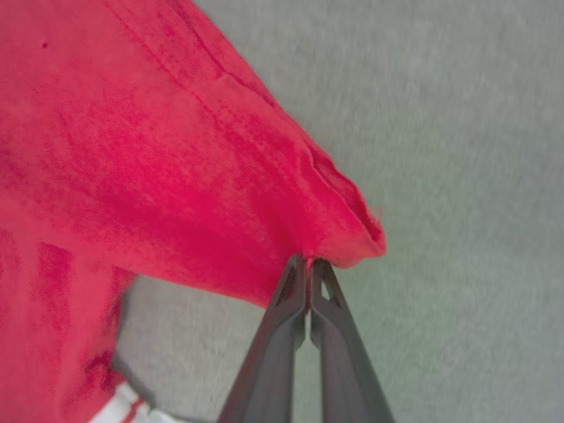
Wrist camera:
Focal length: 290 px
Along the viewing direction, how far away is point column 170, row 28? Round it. around 12 cm
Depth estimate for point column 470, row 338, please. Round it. around 13 cm
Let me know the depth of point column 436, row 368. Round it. around 13 cm
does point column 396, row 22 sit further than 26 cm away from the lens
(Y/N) N
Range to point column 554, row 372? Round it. around 12 cm
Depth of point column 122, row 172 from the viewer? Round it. around 12 cm
